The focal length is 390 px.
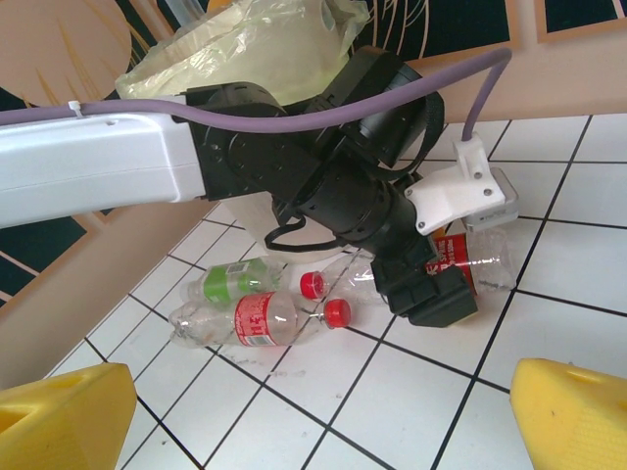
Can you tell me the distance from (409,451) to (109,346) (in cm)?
50.6

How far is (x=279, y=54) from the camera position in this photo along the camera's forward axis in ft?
1.139

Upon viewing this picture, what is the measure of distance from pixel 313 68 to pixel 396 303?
0.782ft

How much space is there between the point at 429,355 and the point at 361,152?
0.217m

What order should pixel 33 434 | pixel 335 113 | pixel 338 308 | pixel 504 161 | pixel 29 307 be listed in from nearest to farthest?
pixel 33 434, pixel 335 113, pixel 338 308, pixel 504 161, pixel 29 307

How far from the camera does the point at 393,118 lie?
0.247m

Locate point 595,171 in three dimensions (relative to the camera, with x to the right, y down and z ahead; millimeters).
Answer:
(321, -76, 435)

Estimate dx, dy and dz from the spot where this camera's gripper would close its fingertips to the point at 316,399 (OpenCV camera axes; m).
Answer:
(0.002, 0.127, 0.294)

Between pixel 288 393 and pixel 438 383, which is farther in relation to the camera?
pixel 288 393

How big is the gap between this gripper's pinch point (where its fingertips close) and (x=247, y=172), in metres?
0.161

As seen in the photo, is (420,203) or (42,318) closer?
(420,203)

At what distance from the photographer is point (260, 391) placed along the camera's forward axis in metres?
0.426

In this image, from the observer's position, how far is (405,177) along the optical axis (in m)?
0.342

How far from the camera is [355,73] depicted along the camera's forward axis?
0.247 m

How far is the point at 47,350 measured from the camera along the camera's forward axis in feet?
2.280

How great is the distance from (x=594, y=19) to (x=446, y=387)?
1.463 feet

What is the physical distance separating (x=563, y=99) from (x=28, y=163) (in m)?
0.600

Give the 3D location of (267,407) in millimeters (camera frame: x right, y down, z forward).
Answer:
(-48, 178, 406)

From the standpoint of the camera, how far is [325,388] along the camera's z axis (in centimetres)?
39.2

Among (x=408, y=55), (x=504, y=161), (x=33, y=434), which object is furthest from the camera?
(x=408, y=55)

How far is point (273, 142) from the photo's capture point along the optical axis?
22.5cm

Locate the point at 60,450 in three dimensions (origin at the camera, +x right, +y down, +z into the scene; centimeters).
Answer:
(-4.5, 3.8, 6.8)

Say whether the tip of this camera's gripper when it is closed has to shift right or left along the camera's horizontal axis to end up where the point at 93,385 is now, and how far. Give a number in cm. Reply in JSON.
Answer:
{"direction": "left", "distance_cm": 4.7}

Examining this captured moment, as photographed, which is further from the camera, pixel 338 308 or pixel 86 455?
pixel 338 308

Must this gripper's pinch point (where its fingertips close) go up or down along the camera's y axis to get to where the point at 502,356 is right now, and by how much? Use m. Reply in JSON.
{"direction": "down", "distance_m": 0.069}

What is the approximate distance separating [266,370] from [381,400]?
14.3 cm

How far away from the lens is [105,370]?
3.30 inches
